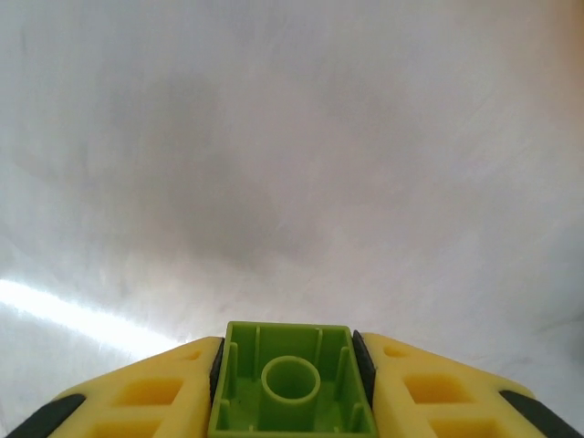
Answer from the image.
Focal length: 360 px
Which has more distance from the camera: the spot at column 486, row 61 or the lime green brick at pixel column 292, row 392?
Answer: the spot at column 486, row 61
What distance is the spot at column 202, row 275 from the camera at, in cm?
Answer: 12.2 centimetres
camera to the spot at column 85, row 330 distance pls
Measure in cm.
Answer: 11.5 centimetres
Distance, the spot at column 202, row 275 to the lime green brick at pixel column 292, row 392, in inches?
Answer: 2.0 inches
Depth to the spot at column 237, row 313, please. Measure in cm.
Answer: 13.0 centimetres
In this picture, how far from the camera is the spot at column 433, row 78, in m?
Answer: 0.129 metres
